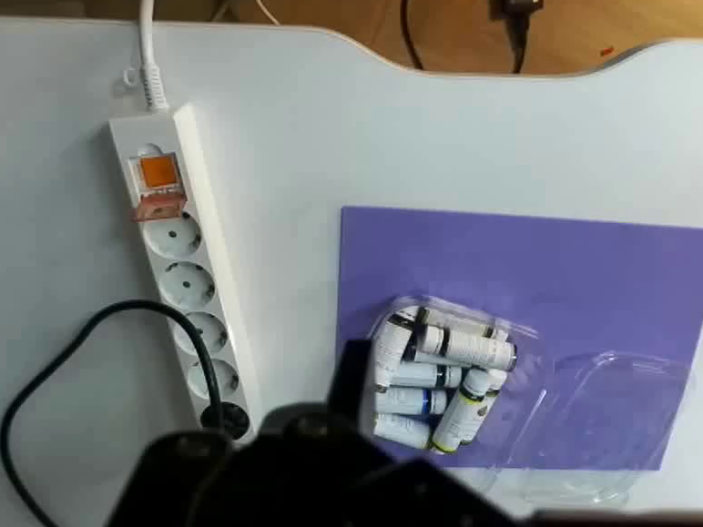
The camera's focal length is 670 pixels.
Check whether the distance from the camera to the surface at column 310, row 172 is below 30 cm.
no
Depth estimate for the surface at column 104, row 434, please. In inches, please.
Depth: 24.5 in.
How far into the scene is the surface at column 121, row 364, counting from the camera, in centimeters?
59.3 cm.
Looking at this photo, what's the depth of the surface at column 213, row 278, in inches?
It's roughly 20.4 in from the lens.
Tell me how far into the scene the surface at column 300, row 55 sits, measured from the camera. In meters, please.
0.489 m.
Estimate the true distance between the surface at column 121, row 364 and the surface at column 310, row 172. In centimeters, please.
The distance is about 23.7 cm.
